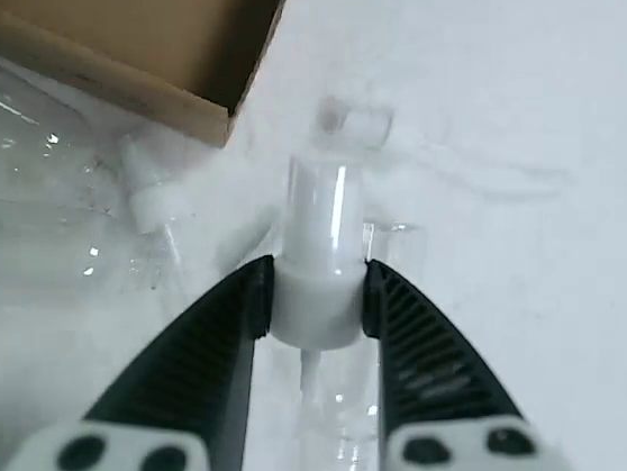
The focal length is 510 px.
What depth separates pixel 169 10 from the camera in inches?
9.47

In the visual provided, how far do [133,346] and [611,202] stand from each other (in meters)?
0.25

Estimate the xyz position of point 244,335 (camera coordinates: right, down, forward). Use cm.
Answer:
(-1.5, 2.1, 10.9)

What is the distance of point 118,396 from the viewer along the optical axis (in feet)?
0.29

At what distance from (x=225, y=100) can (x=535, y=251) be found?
17.4 centimetres

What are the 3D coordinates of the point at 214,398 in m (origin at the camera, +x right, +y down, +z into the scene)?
(-0.017, 0.028, 0.090)

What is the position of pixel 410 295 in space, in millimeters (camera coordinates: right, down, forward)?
(23, 14, 120)

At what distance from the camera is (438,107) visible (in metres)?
0.26

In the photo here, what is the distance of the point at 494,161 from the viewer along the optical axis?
260 millimetres

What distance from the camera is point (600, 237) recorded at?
266 mm

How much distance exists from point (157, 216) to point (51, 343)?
68 mm

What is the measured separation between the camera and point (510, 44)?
26.6 cm

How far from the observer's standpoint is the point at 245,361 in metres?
0.11

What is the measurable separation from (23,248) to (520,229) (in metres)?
0.23

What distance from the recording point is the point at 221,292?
0.12 m

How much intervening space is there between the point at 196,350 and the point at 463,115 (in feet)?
0.68

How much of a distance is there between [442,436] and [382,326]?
0.110ft

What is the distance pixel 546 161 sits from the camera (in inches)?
10.40
